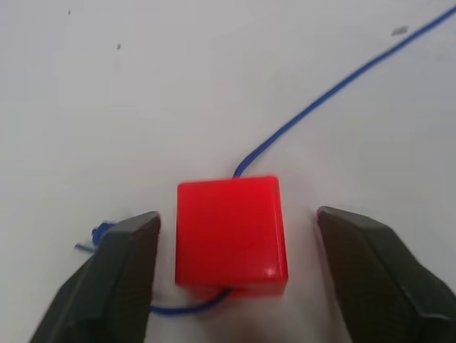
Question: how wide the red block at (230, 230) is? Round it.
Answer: 0.03 m.

